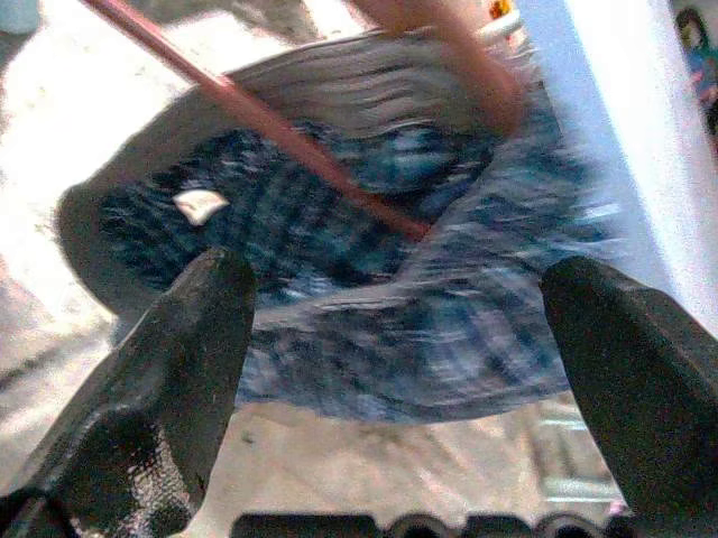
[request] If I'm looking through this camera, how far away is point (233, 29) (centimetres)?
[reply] About 105.0 cm
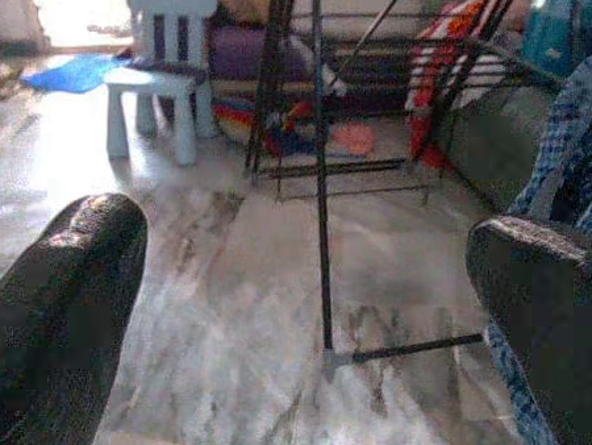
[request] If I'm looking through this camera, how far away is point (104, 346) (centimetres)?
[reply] About 8.2 cm
